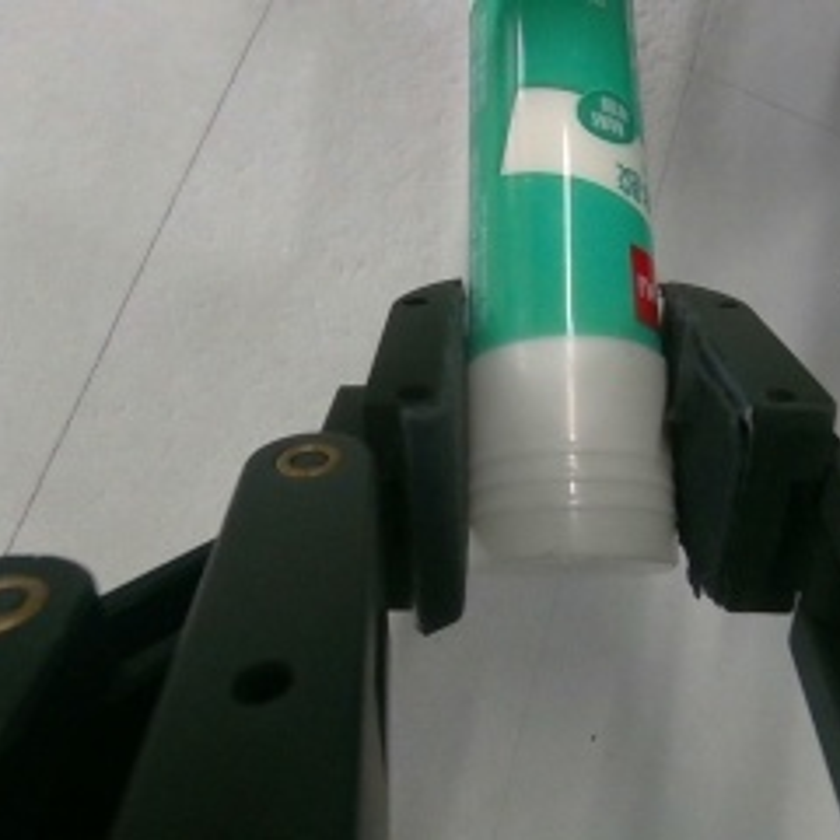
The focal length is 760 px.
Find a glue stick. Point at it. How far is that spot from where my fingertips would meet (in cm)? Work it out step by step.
Where the fingertips would meet: at (544, 387), depth ≈ 10.8 cm
Glue stick: at (568, 456), depth ≈ 7.9 cm
Forward = object depth - fingertip depth = 7.9 - 10.8 = -2.9 cm
Right of the fingertips ≈ 0.1 cm
Down from the fingertips ≈ 0.8 cm
Distance = sqrt(forward^2 + right^2 + down^2) = sqrt((-2.9)^2 + 0.1^2 + 0.8^2) = 3.0 cm
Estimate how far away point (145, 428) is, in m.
0.134
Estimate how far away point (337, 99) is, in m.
0.158
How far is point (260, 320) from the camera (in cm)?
14.3
